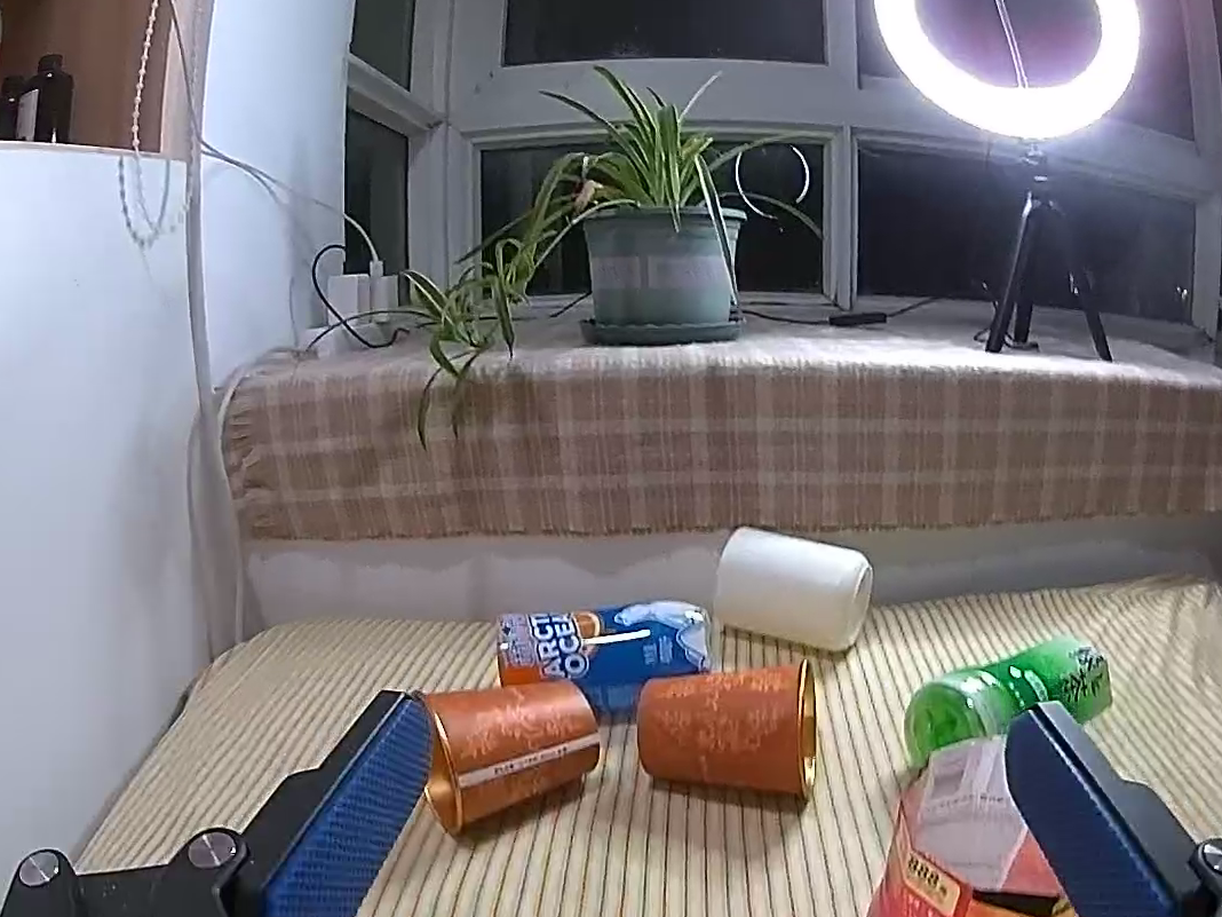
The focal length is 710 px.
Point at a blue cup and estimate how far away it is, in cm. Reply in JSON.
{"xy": [612, 650], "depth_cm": 38.6}
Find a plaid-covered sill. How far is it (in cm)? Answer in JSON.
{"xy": [745, 443], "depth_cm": 51.4}
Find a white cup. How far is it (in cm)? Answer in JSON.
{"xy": [793, 586], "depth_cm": 46.2}
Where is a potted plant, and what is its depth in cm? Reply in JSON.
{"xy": [660, 268], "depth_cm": 56.2}
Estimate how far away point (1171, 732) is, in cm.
35.9
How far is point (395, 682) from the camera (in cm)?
43.0
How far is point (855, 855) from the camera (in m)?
0.30
